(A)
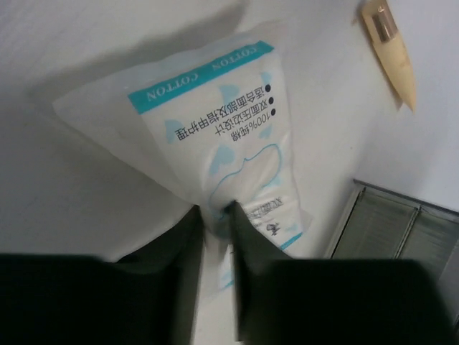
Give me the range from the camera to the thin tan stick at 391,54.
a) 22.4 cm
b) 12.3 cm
a
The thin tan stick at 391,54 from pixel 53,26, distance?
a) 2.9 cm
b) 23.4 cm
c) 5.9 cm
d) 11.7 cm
b
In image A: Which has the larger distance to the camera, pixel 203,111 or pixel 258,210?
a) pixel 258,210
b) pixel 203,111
a
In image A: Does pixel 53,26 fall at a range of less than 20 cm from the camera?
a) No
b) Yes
b
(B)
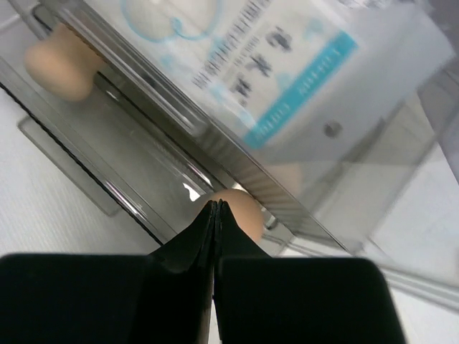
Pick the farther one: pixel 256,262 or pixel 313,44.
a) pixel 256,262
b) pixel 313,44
b
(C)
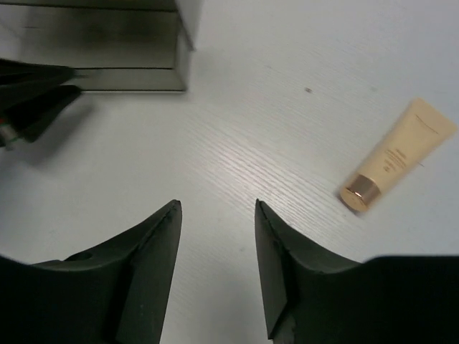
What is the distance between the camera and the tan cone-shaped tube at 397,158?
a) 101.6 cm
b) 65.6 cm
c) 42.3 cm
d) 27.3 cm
d
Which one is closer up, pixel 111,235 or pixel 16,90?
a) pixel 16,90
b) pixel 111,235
a
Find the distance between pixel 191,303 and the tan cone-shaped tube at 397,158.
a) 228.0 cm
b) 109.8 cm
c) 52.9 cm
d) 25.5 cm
d
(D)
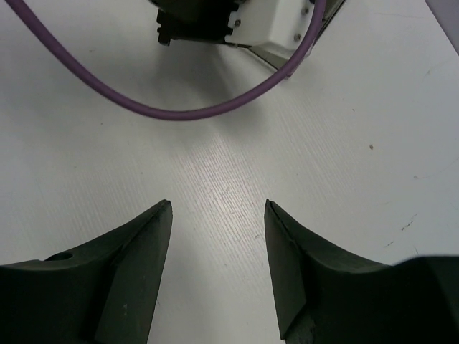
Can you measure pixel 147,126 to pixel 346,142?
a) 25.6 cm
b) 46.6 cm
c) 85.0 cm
a
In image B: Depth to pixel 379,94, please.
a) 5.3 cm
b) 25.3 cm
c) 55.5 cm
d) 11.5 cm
d
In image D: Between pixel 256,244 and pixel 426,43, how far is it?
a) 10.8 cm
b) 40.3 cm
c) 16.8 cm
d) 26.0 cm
b
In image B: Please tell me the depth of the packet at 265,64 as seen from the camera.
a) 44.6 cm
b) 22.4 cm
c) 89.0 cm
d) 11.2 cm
d
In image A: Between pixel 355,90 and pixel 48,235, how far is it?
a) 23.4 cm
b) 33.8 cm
a
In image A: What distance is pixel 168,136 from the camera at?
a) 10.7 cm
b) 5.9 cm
a
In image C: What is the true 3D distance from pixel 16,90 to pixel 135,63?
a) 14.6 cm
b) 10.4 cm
a
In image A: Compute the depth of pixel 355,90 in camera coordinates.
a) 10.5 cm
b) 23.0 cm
b
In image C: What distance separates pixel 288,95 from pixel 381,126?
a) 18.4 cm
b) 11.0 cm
b
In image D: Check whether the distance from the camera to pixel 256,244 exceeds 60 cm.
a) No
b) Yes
a
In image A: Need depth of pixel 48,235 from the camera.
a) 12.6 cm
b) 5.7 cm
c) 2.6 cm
a
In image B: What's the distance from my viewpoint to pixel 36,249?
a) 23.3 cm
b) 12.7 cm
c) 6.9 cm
a
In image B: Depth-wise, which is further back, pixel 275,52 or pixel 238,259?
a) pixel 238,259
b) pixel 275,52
b
